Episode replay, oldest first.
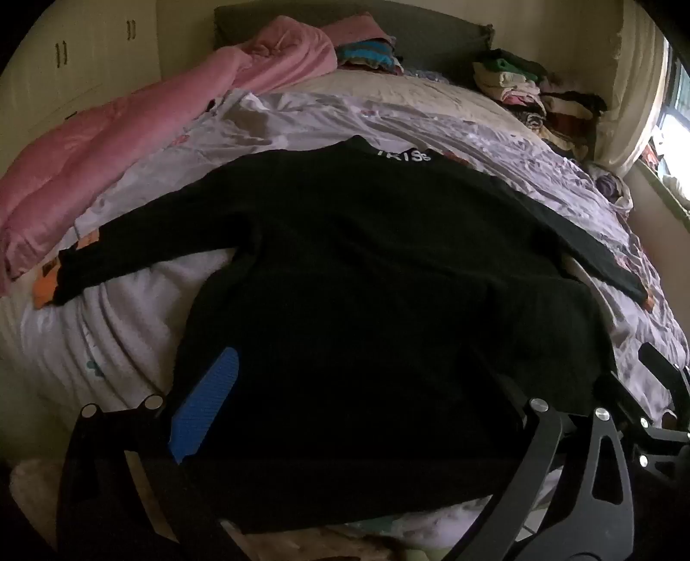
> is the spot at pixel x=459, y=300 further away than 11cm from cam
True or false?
True.
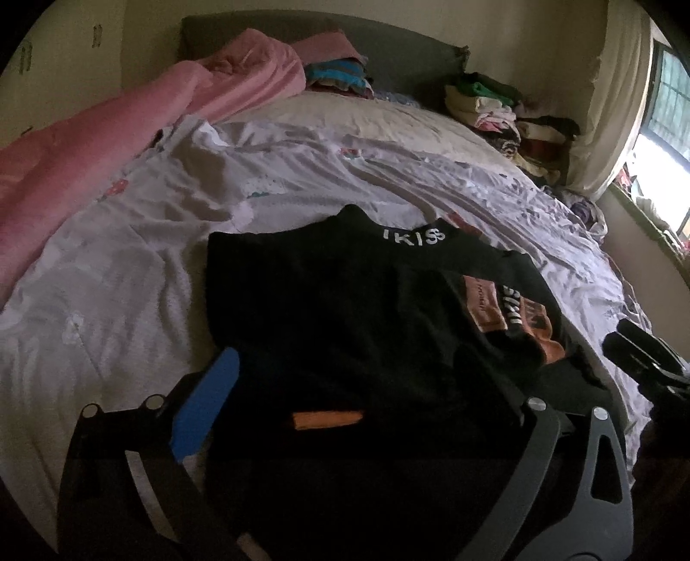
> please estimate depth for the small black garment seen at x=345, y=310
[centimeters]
Its depth is about 19.9cm.
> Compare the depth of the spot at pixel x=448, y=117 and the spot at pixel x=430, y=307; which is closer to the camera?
Looks like the spot at pixel x=430, y=307.
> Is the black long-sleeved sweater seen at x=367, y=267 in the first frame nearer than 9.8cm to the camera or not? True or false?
False.
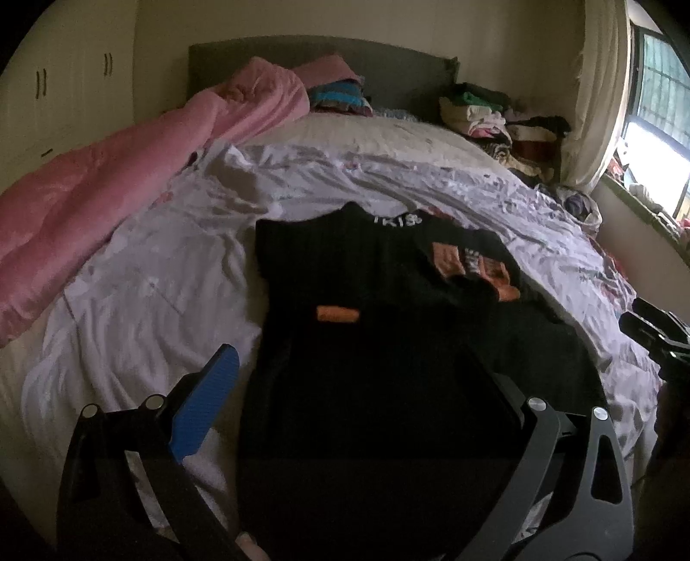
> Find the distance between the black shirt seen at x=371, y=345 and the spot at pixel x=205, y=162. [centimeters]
About 60.1cm.
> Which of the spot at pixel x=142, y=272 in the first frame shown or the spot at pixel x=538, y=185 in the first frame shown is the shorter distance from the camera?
Looks like the spot at pixel x=142, y=272 in the first frame shown.
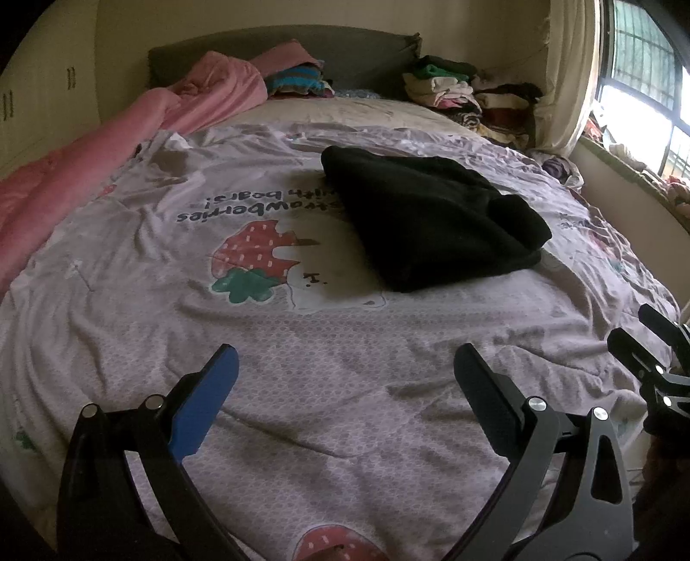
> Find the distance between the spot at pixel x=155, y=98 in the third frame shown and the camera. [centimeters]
Maybe 152.3cm.
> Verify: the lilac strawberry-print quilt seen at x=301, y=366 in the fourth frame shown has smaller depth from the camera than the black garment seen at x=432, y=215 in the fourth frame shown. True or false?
True.
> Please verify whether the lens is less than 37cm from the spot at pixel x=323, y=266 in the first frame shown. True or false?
True.
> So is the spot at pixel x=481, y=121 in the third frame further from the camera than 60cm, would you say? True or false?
True.
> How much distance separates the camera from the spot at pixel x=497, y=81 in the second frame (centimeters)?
Approximately 120.7cm.
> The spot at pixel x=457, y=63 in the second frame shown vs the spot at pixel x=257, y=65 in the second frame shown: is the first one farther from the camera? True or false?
True.
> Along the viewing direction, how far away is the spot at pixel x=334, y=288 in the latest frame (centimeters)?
20.9cm.
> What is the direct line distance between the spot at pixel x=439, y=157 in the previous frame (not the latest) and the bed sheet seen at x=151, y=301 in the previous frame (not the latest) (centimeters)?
Looks like 101.3cm.
